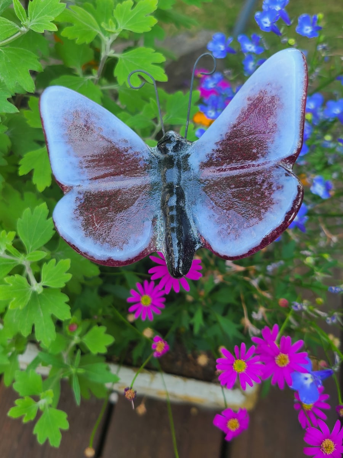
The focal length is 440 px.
**Question:** So how far away from us is the pink daisy flower @ (168, 277) in this picture?
**Answer:** 23.7cm.

**Question:** Depth reading at the butterfly wing @ (253, 161)?
**Answer:** 20.2cm.

**Question:** Estimate depth: the glass butterfly ornament.
**Answer:** 20.9cm.

**Question:** What's the z-distance of the curled wire antenna @ (192, 84) from the camera?
**Answer:** 20.3cm.

